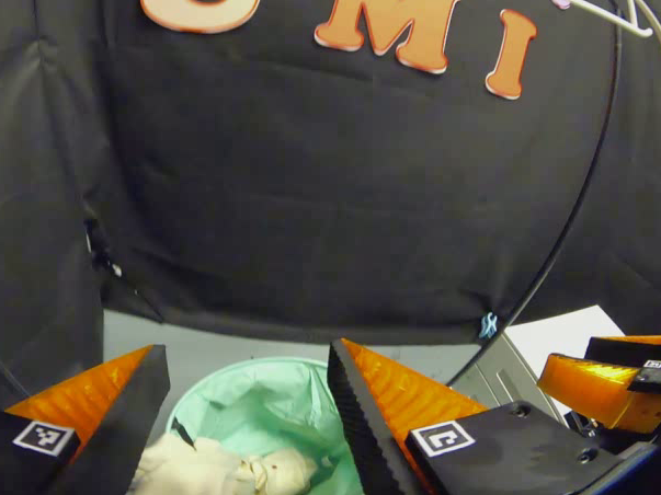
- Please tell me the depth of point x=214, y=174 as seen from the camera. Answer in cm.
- It's about 77.5 centimeters away.
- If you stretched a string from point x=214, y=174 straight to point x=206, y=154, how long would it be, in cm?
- That's roughly 5.9 centimeters.
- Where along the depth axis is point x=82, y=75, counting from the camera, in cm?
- About 55.6 centimeters from the camera.
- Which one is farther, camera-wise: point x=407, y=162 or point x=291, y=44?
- That's point x=407, y=162.
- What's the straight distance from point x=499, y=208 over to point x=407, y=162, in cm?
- They're about 35.1 centimeters apart.
